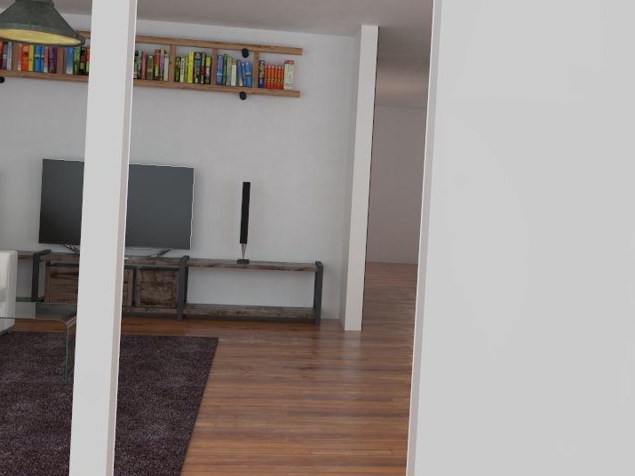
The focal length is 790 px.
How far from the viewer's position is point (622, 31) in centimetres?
201

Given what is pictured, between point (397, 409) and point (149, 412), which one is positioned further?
point (397, 409)

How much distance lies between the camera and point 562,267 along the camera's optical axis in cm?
204

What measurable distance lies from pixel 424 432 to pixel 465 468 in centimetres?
15

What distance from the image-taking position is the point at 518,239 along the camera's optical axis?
2.03m

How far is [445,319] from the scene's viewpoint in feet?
6.66

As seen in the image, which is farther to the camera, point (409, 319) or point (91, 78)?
point (409, 319)

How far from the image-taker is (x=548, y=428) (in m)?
2.07

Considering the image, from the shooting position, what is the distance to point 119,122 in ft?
6.36

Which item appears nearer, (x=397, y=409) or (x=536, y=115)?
(x=536, y=115)

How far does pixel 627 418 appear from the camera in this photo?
208cm

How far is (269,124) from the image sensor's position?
690cm

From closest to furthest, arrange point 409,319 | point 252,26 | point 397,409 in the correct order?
point 397,409
point 252,26
point 409,319

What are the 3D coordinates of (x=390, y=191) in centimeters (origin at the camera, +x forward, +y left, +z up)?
(1263, -118, 75)

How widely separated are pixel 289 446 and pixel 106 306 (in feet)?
6.04

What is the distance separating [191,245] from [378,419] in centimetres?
331

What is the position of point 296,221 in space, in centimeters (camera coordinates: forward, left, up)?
(698, 19, 15)

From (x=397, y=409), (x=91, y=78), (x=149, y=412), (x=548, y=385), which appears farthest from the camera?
(x=397, y=409)

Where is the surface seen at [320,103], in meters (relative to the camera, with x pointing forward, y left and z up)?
(6.91, -0.02, 1.19)

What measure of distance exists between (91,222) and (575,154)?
48.7 inches

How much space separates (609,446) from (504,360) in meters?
0.38

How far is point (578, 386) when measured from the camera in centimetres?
207

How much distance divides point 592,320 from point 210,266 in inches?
190
